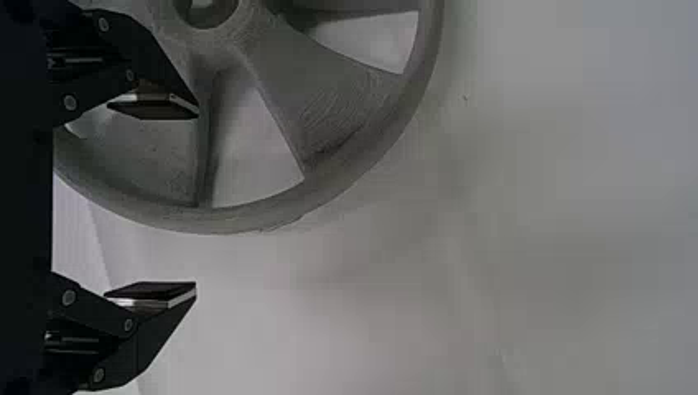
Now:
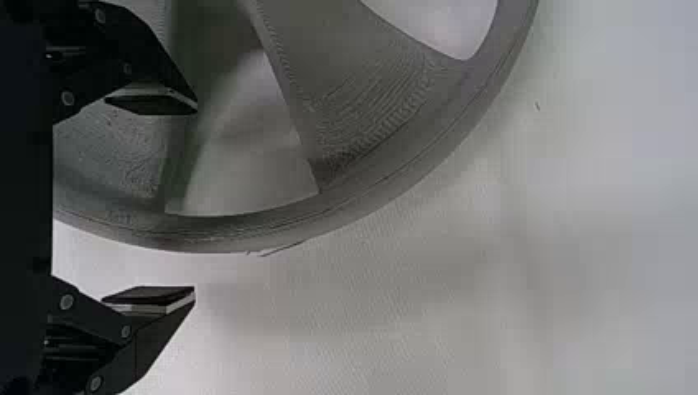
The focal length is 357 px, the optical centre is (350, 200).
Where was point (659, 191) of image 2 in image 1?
[565, 151]
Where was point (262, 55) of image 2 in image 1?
[254, 87]
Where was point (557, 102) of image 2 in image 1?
[479, 93]
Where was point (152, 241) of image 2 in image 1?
[190, 227]
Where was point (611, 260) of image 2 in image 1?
[533, 208]
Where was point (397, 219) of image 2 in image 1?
[366, 196]
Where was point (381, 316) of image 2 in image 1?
[361, 269]
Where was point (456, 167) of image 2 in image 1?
[406, 151]
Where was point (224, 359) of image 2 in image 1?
[251, 313]
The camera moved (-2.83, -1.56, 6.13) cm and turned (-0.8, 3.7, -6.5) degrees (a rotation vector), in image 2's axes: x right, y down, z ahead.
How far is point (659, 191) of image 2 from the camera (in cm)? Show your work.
In image 1: (565, 151)
Lens distortion: small
Corrected for the turn = (565, 151) rotated by (0.8, -3.7, 6.5) degrees = (539, 170)
Shift in x = 539 - 659 = -120 px
Pixels from centre = 539 - 350 = 189 px
Depth = (focal length * move right - pixels from centre * move ahead) / shift = (357 * (-2.83) - 189 * 6.13) / (-120) = (-1010.31 - 1158.57) / (-120) = -2168.88 / (-120) = 18.1 cm
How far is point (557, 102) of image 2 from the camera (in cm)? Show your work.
In image 1: (479, 93)
Lens distortion: small
Corrected for the turn = (479, 93) rotated by (0.8, -3.7, 6.5) degrees = (465, 104)
Shift in x = 465 - 557 = -92 px
Pixels from centre = 465 - 350 = 115 px
Depth = (focal length * move right - pixels from centre * move ahead) / shift = (357 * (-2.83) - 115 * 6.13) / (-92) = (-1010.31 - 704.95) / (-92) = -1715.26 / (-92) = 18.6 cm
